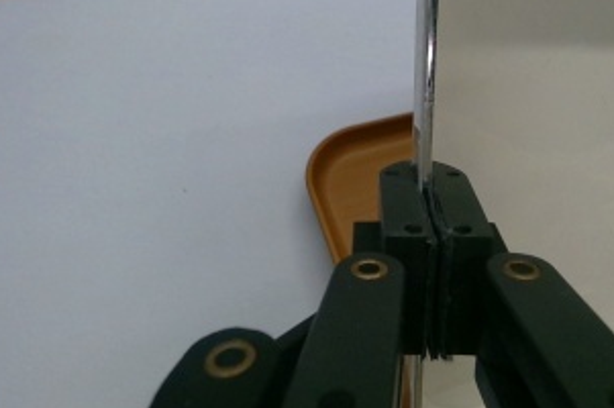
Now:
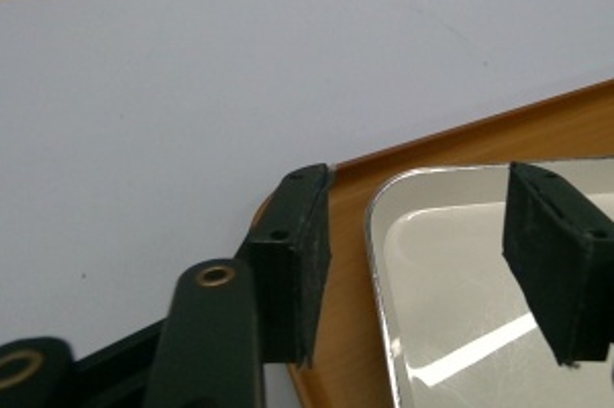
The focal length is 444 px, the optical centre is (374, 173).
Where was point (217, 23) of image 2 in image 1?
[285, 5]
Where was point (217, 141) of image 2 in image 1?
[283, 100]
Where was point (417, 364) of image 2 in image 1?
hidden
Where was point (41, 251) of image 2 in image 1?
[155, 171]
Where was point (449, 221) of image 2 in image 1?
hidden
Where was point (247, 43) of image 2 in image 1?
[310, 23]
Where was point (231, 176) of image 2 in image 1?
[294, 126]
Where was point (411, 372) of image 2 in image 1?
hidden
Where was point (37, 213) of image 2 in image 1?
[151, 145]
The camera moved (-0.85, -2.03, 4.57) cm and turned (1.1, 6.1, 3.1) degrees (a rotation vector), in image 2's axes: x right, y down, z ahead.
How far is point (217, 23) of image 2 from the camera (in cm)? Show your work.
Same point in image 1: (285, 5)
Lens distortion: small
Without the rotation = (285, 5) rotated by (-1.1, -6.1, -3.1) degrees = (226, 16)
Shift in x = 226 − 217 = 9 px, too small to triangulate
Depth ≈ 28.4 cm
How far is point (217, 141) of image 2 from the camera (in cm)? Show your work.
Same point in image 1: (283, 100)
Lens distortion: small
Without the rotation = (283, 100) rotated by (-1.1, -6.1, -3.1) degrees = (229, 113)
Shift in y = 113 − 141 = -28 px
Pixels from centre = 113 − 173 = -60 px
Depth = (focal length × move down − pixels from centre × move ahead) / shift = (444 × (-2.03) − (-60) × 4.57) / (-28) = (-901.32 − (-274.2)) / (-28) = -627.12 / (-28) = 22.4 cm
